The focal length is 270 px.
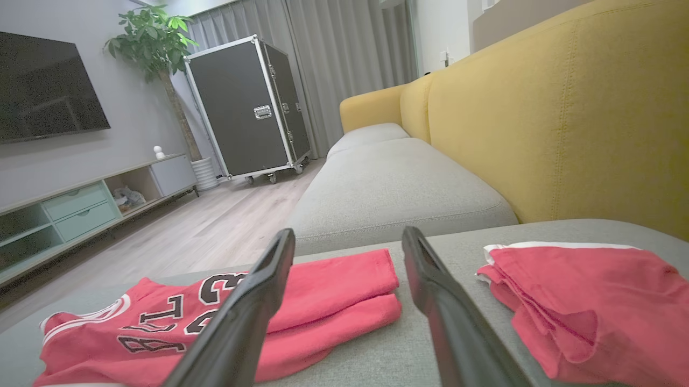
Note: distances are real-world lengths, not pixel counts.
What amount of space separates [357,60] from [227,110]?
66.36 inches

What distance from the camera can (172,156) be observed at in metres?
2.59

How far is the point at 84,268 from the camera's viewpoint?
161.7cm

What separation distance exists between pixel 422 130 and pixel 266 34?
2737mm

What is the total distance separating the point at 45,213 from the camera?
153.2cm

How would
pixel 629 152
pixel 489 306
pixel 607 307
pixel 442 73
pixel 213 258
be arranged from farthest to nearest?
1. pixel 213 258
2. pixel 442 73
3. pixel 629 152
4. pixel 489 306
5. pixel 607 307

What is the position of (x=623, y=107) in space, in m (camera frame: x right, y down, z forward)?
(0.442, -0.171, 0.397)

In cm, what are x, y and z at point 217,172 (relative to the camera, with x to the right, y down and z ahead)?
(-176.1, -59.7, 367.4)

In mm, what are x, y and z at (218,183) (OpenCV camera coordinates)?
(-1551, -395, 3252)

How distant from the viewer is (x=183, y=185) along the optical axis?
8.727 ft

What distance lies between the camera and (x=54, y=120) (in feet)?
6.04

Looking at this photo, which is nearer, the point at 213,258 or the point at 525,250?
the point at 525,250

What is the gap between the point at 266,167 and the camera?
8.658 feet

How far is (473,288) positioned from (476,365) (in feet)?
0.80

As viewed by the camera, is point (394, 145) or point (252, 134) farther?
point (252, 134)

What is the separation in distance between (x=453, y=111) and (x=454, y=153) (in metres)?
0.15

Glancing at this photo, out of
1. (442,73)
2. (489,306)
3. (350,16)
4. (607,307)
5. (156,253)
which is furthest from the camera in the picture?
(350,16)

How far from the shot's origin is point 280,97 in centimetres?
251.1

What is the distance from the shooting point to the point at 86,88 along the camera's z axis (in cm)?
210.0

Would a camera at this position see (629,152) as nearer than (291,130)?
Yes

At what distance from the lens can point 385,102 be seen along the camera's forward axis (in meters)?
2.53

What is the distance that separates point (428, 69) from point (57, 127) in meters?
3.14

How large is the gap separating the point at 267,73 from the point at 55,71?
62.71 inches
